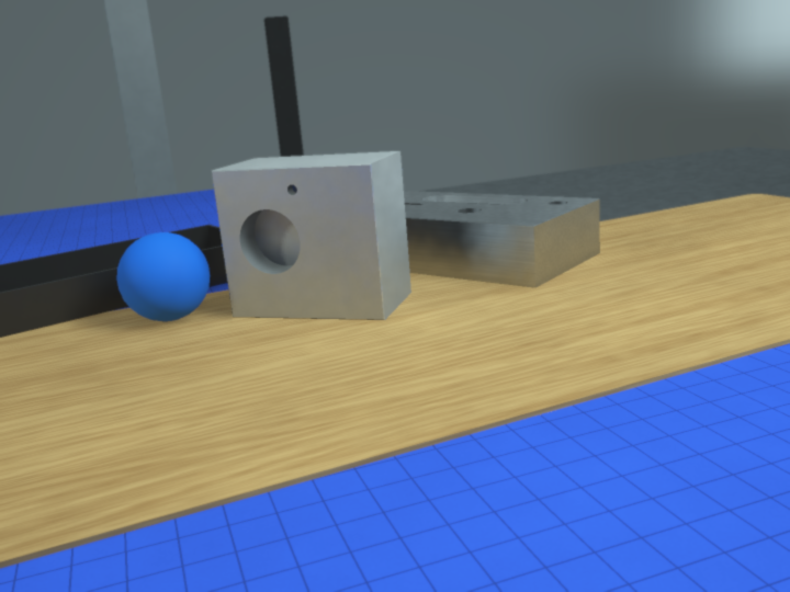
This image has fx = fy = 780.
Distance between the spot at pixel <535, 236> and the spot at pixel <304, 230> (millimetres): 112
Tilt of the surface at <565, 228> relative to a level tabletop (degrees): 90
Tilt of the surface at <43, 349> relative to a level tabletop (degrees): 0
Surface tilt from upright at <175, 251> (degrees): 43
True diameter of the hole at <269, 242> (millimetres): 30
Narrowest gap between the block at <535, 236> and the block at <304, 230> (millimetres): 31
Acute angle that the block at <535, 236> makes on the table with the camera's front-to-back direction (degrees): 50
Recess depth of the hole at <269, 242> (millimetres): 15
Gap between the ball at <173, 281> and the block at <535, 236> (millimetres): 94
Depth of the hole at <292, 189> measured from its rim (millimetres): 6
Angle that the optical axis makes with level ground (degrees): 16
